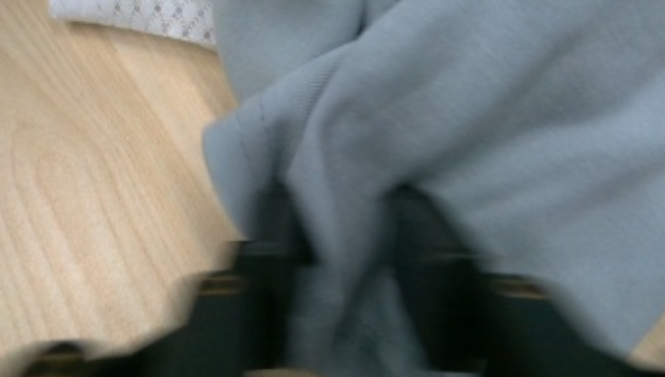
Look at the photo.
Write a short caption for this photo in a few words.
Robot gripper grasping crumpled fabric
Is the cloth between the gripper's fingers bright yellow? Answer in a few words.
No, it's grey.
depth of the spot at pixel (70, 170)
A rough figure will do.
12 centimetres
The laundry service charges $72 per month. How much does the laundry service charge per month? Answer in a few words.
$72 per month
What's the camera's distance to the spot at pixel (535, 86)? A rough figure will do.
10 centimetres
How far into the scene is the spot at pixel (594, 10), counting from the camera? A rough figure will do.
10 centimetres
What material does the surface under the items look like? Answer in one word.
Wood
